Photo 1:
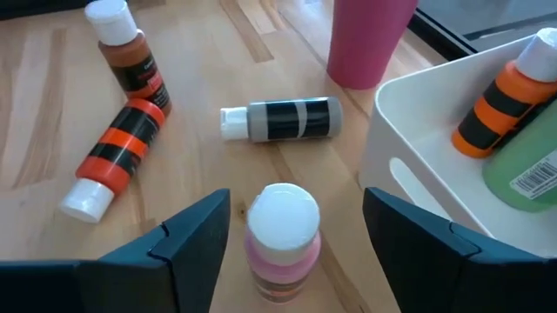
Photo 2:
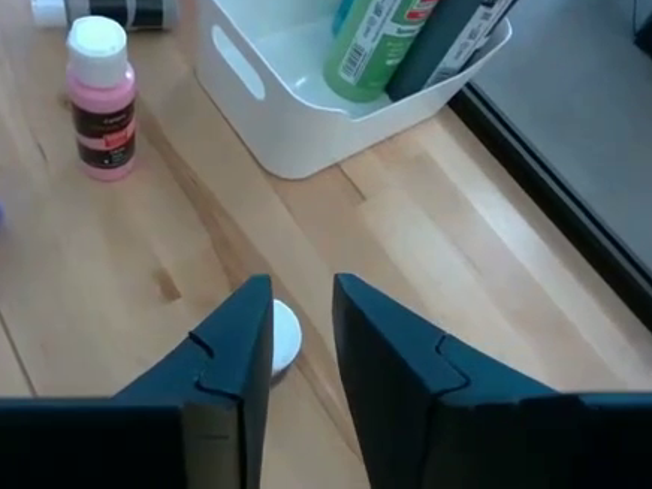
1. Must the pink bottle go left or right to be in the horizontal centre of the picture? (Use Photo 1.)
Left.
